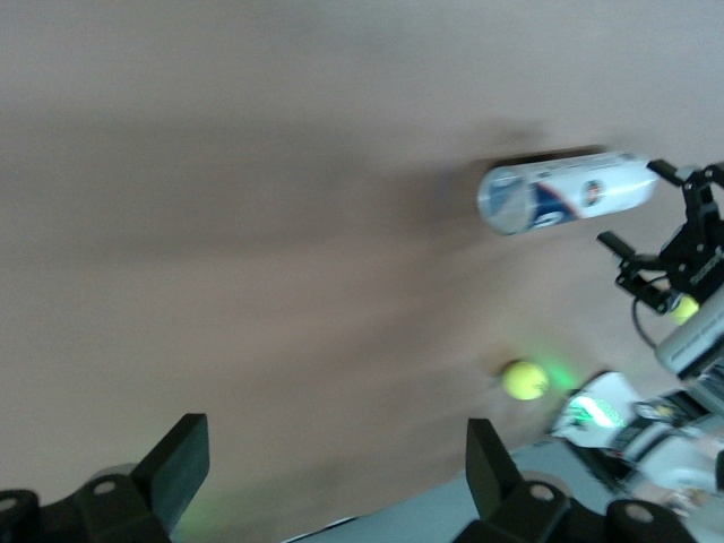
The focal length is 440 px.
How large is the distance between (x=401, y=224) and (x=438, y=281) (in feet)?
0.384

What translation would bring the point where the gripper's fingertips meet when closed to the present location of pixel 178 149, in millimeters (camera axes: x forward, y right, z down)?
(168, -132, -159)

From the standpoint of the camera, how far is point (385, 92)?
379mm

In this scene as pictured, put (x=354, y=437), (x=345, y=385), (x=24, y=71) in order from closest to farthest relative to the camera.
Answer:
1. (x=24, y=71)
2. (x=345, y=385)
3. (x=354, y=437)

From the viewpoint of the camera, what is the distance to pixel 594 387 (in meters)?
1.000

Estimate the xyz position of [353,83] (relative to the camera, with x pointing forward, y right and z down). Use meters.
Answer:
(0.362, -0.010, -0.160)

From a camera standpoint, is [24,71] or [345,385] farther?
[345,385]

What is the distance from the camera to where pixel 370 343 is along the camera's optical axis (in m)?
0.570

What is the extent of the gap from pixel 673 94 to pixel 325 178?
478mm

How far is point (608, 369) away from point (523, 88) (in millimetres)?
811

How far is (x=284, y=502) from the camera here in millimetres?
714

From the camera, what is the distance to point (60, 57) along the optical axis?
10.64 inches

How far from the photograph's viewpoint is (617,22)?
17.63 inches

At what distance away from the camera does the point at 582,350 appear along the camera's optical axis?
0.885 metres

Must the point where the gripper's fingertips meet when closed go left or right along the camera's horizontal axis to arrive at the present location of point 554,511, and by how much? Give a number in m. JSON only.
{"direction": "right", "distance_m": 0.053}

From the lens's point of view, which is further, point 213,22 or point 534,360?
point 534,360

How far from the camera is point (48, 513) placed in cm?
10.2

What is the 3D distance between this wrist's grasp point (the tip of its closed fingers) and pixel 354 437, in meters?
0.559

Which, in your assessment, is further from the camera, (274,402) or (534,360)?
(534,360)

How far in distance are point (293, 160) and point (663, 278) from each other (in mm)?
401

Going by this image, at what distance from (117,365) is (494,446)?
404mm

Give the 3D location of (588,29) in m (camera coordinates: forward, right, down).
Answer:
(0.437, 0.225, -0.248)

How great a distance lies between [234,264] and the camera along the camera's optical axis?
0.412m

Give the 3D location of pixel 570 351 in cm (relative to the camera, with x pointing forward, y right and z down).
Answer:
(86.3, 40.6, 14.8)

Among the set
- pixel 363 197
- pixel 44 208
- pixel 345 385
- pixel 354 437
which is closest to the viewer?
pixel 44 208

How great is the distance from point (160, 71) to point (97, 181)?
93 mm

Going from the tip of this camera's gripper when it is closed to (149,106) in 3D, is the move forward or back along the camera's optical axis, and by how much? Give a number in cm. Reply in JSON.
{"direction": "forward", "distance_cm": 14.3}
